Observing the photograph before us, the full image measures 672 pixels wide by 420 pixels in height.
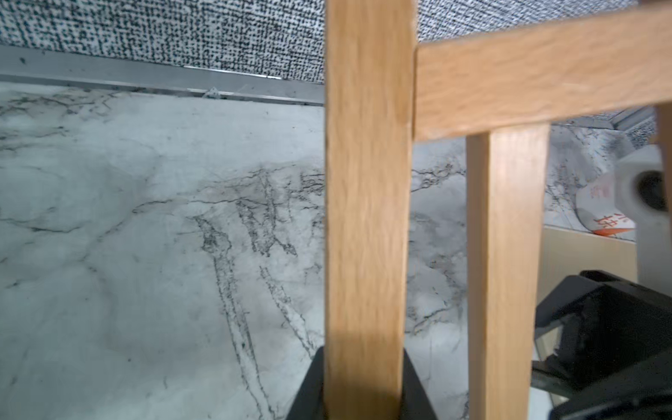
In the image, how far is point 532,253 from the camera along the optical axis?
7.2cm

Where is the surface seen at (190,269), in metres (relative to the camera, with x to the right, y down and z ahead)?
(-0.077, 0.029, 0.159)

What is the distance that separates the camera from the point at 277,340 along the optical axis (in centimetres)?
16.2

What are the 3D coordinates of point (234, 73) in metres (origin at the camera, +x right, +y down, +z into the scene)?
(-0.078, -0.099, 0.225)

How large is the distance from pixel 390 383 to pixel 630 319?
0.424 ft

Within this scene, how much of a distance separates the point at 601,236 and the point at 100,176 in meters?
0.487

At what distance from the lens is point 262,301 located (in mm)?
166

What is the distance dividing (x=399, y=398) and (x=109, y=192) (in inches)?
6.64

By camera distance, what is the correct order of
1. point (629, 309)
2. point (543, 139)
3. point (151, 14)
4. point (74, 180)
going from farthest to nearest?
1. point (151, 14)
2. point (74, 180)
3. point (629, 309)
4. point (543, 139)

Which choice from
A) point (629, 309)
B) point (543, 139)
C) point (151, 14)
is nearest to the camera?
point (543, 139)

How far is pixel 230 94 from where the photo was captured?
21.6cm

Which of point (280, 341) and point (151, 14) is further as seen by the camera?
point (151, 14)

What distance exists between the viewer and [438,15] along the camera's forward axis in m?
0.250

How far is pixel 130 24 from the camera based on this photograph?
0.192 m

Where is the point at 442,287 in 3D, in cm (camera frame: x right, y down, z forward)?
(8.2, 5.5, 21.7)

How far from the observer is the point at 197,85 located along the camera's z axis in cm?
20.8

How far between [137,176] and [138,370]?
0.093 metres

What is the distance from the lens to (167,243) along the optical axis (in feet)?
0.526

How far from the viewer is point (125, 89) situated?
7.29 inches

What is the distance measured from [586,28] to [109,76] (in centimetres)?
23.5

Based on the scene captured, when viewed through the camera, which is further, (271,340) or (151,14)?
(151,14)

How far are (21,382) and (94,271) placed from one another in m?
0.042

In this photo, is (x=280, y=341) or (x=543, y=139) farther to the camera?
(x=280, y=341)
